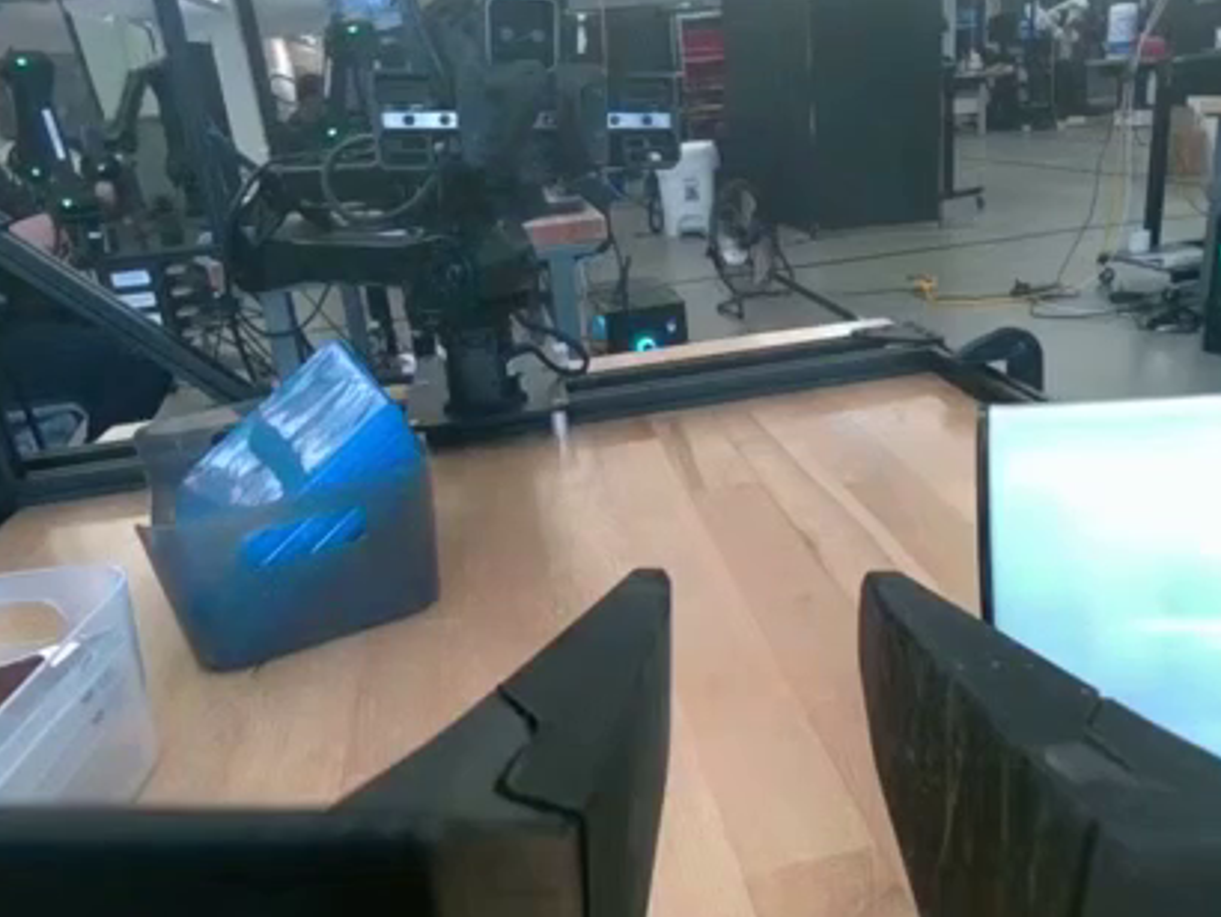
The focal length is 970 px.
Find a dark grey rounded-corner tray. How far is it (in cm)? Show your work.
Location: (305, 579)
Endpoints: (146, 550), (432, 509)
Span in pixels = sqrt((432 - 146)^2 + (550 - 509)^2) = 289 px
Actual span: about 12.7 cm
Distance from the camera = focal length * actual span / span in pixels = 970 * 12.7 / 289 = 42.6 cm
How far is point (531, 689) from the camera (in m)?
0.08
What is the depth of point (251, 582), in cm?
44.4
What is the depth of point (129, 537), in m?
0.62
